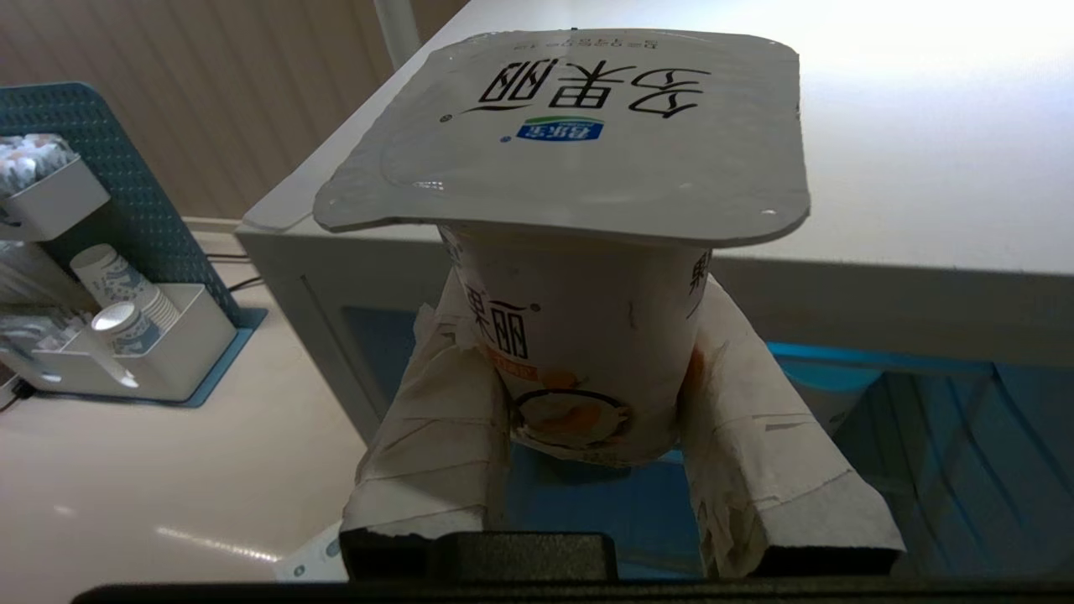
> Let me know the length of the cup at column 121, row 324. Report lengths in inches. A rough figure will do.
3 inches
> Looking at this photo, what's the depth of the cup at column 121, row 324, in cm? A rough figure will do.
70 centimetres
